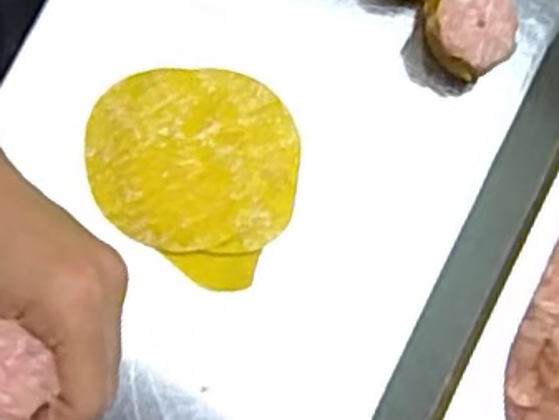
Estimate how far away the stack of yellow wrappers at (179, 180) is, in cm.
41.6
